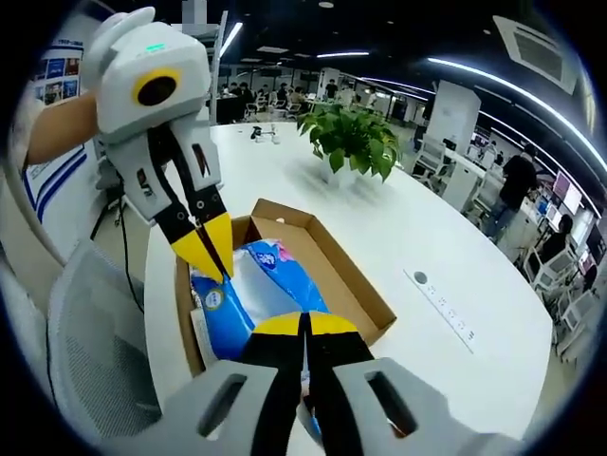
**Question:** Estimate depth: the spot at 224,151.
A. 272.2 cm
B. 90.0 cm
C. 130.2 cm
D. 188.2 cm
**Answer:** B

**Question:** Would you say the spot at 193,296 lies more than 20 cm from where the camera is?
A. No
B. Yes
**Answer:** B

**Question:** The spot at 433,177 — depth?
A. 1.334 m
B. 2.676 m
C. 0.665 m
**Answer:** B

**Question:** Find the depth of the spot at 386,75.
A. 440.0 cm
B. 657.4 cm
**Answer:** A

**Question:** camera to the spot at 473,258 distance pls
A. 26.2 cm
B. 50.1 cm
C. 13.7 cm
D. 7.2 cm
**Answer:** B

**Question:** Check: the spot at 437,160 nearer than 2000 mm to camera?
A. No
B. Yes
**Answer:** A

